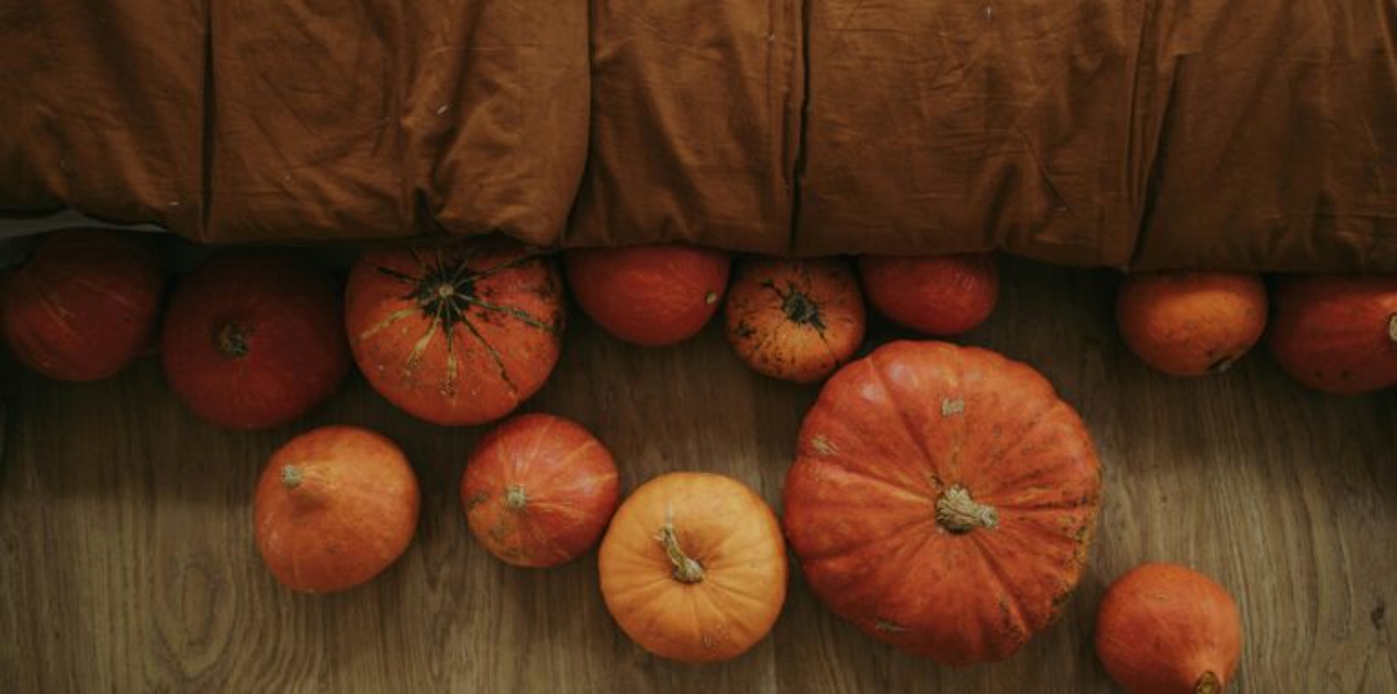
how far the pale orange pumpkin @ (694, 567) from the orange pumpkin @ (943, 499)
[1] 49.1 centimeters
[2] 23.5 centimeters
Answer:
2
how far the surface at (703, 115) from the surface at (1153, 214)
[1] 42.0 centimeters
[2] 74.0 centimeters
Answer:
1
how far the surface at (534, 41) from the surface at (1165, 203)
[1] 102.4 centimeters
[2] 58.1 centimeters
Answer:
2
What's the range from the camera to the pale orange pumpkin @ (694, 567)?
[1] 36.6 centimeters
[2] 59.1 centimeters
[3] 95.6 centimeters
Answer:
3
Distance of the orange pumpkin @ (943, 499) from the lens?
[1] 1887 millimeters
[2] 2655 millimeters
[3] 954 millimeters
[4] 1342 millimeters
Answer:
3
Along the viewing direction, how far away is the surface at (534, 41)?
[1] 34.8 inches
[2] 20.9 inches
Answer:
1
